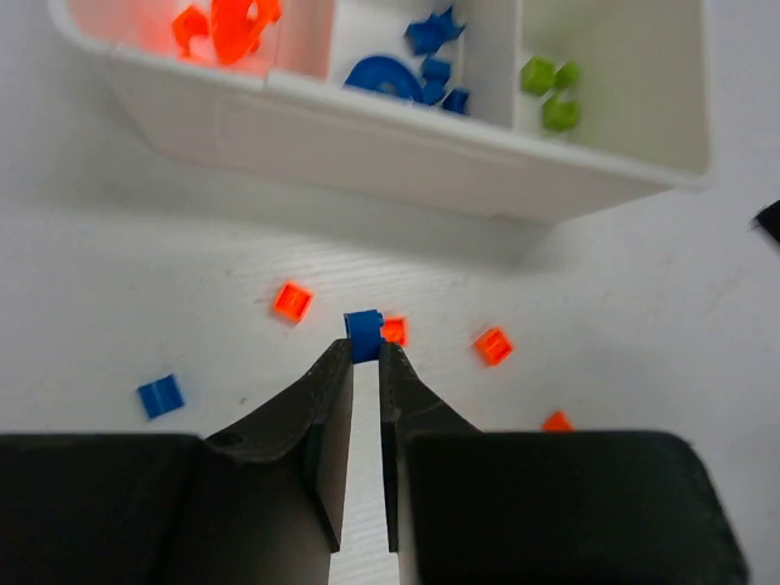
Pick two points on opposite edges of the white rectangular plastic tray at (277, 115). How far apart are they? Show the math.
Actual size ≈ 25.3 cm
Edge pixels: (129, 111), (708, 111)
Apparent size = 708 − 129 = 579 px
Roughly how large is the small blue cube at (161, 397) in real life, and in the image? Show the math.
Actual size ≈ 1.4 cm
Edge pixels: (155, 382), (167, 411)
Apparent size = √((167 − 155)² + (411 − 382)²) = 31 px
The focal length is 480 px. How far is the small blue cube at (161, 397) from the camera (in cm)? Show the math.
Distance = focal length × actual size / apparent size = 480 × 1.4 / 31 = 21.7 cm
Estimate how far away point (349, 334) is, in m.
0.150
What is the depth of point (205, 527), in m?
0.039
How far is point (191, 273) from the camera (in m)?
0.230
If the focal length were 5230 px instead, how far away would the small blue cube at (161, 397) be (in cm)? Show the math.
Distance = focal length × actual size / apparent size = 5230 × 1.4 / 31 = 236.2 cm
